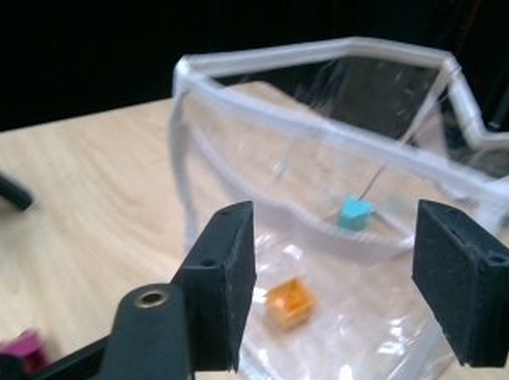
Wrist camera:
### Determine the physical width of the orange brick located at 290,303.
Approx. 3.9 cm.

### How far into the scene is the orange brick located at 290,303, counting from the camera?
Approx. 31.2 cm.

